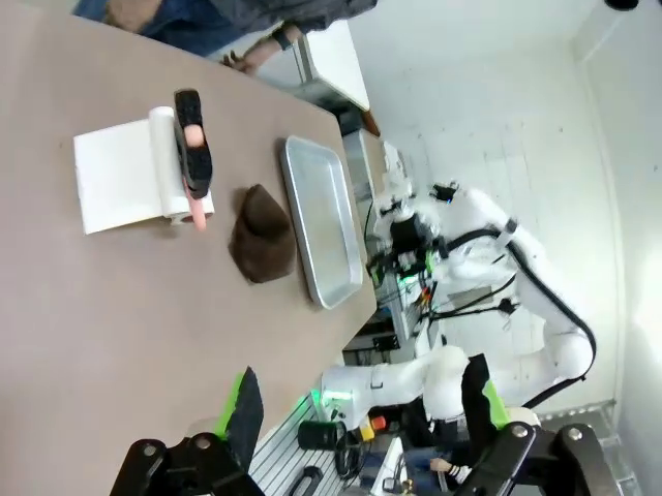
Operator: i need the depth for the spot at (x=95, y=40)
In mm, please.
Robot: 331 mm
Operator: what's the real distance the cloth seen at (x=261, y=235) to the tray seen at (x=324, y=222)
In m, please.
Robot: 0.314 m
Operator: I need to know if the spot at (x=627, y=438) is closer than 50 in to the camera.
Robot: No
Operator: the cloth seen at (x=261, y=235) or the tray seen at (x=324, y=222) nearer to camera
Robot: The cloth
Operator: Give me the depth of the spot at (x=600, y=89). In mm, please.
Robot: 2523 mm
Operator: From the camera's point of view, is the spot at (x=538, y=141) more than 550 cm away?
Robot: No
